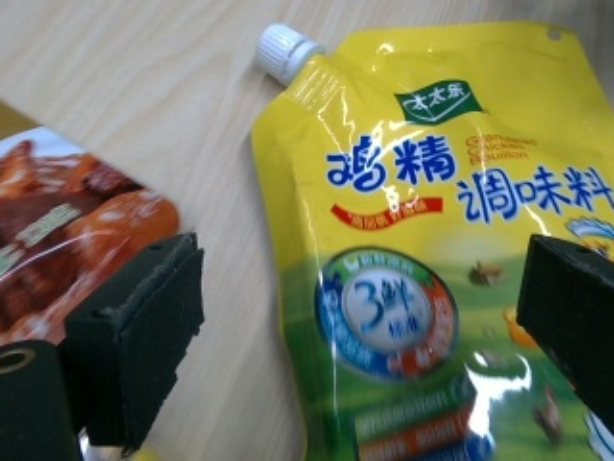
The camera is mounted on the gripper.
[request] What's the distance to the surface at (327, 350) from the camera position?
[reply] 4.7 inches
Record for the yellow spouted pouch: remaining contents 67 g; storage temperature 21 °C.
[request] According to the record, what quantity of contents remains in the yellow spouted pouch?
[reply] 67 g
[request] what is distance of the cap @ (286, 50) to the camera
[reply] 6.6 inches
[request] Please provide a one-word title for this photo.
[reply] Seasoning
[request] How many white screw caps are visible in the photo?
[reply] There is one white screw cap visible.
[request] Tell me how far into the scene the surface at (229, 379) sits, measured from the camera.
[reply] 5.0 inches
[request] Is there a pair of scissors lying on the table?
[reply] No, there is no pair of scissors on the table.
